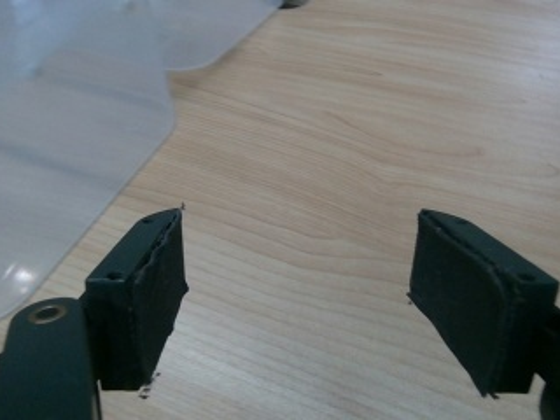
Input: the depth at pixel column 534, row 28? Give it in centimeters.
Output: 32.0 cm.
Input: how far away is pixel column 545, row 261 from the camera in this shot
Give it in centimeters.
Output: 18.7 cm.
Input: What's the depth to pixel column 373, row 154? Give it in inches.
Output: 9.2 in.
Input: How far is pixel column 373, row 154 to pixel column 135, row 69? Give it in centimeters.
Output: 19.3 cm.
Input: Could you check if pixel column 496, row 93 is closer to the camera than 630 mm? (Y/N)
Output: Y.
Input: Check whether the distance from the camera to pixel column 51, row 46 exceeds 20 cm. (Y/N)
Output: Y.
